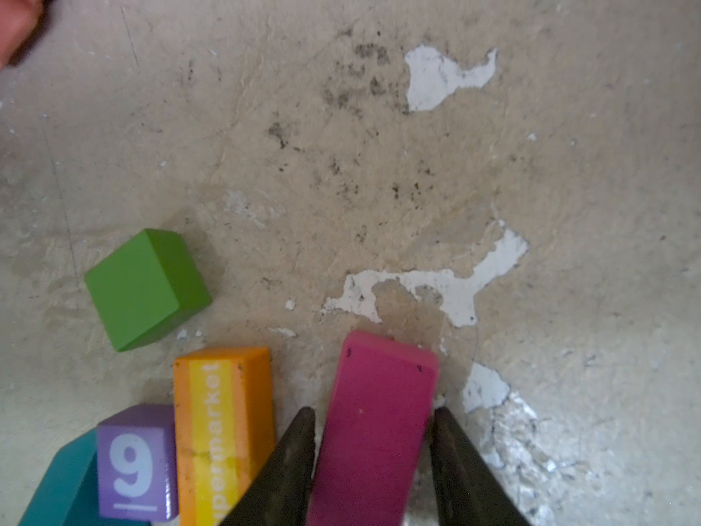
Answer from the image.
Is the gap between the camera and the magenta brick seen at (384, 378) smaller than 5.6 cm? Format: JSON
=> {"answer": false}
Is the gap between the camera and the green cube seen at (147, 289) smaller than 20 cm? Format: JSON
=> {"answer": true}
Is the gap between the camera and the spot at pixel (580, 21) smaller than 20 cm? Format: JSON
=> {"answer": true}
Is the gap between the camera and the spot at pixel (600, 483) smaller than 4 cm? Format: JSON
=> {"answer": false}
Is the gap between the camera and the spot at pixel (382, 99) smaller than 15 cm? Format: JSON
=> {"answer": true}
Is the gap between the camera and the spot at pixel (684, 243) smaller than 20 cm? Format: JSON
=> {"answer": true}
